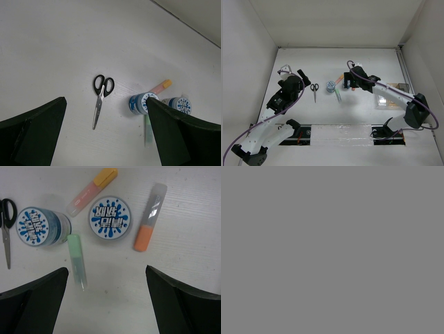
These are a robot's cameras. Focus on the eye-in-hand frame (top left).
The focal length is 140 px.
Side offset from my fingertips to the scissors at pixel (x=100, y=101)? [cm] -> Estimate: 3 centimetres to the left.
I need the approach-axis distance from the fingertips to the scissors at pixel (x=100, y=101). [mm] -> Around 127 millimetres to go.
